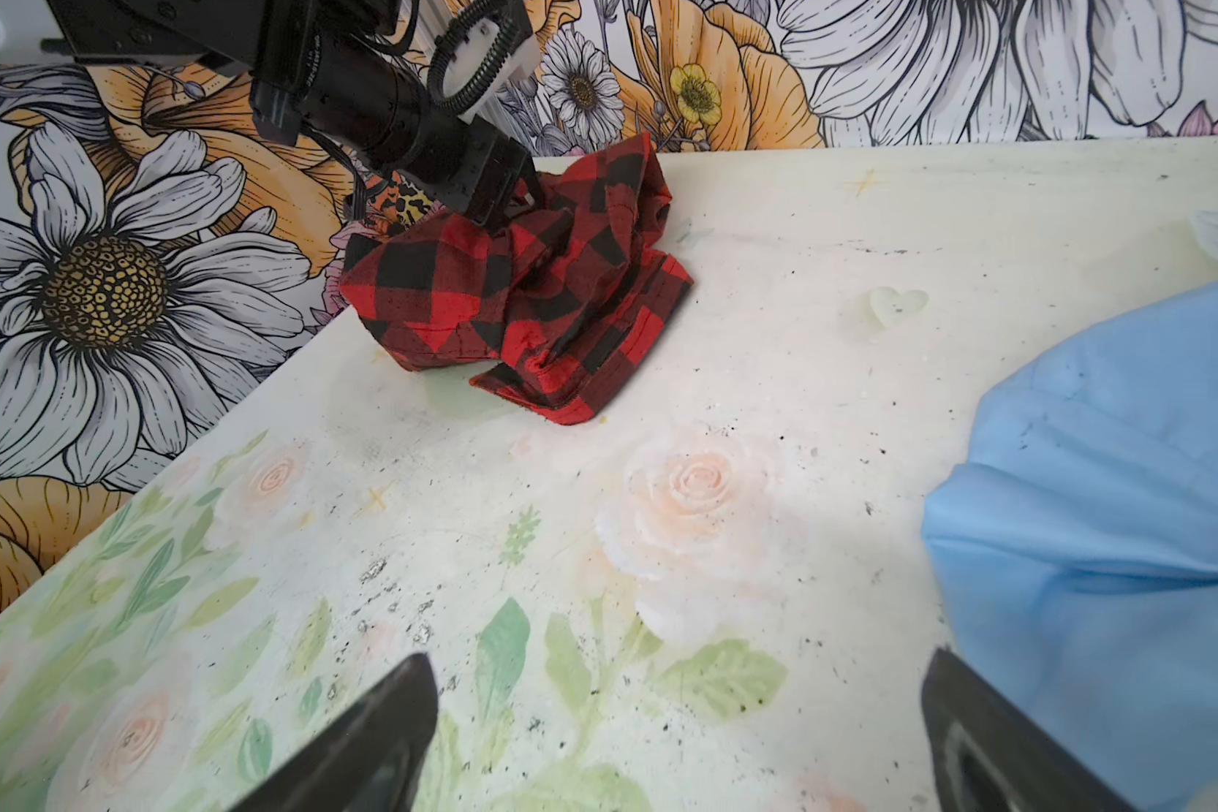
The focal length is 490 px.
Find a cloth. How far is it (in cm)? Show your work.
Position in the image: (557, 295)
Edge pixels: (392, 355), (672, 257)
Size in pixels = √((672 - 392)² + (355 - 257)²) = 297 px
Real size ≈ 22.4 cm
Distance = focal length · real size / size in pixels = 490 · 22.4 / 297 = 37.0 cm
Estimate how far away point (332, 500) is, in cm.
36.8
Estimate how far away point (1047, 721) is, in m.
0.161
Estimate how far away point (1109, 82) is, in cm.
32.5
